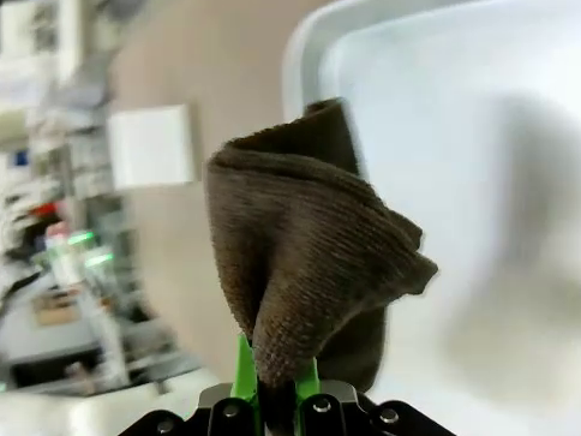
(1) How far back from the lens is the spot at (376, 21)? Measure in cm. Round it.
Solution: Approximately 27cm.
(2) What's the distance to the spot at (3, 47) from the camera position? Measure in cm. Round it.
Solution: Estimated at 380cm.
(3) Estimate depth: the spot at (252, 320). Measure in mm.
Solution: The camera is 129mm from the spot at (252, 320).
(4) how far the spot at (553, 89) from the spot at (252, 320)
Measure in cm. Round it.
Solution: Approximately 18cm.
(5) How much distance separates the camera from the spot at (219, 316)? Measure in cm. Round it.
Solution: 60cm or so.
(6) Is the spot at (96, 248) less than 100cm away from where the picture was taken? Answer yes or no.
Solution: no
